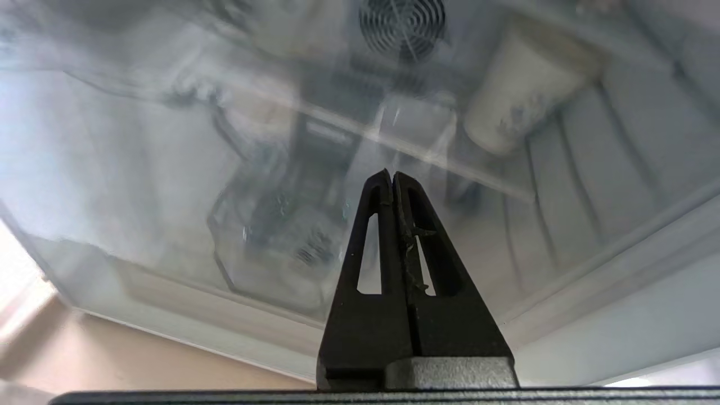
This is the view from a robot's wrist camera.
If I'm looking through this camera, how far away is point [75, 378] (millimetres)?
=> 293 millimetres
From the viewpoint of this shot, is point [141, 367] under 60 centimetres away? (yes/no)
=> Yes
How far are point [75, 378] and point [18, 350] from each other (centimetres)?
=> 5 centimetres
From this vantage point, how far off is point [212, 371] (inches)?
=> 13 inches
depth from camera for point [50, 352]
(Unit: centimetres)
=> 30 centimetres
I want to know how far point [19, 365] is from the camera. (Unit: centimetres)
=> 29 centimetres
